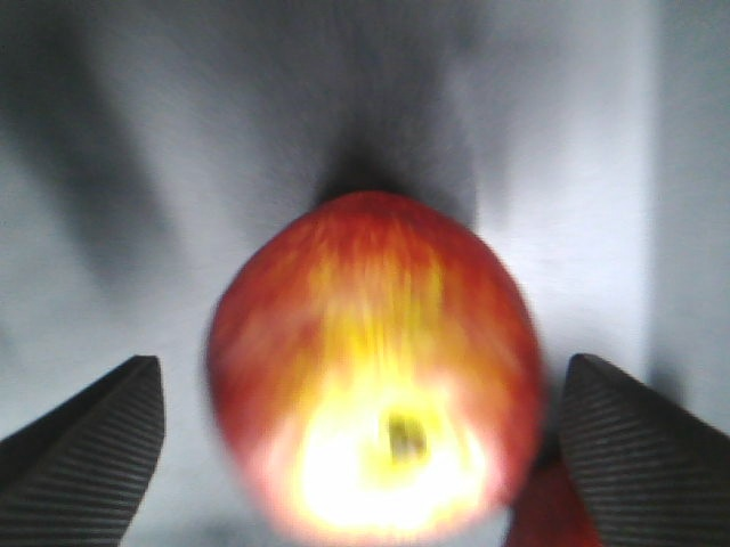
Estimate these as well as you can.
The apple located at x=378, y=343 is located 29 millimetres from the end effector's fingertips.
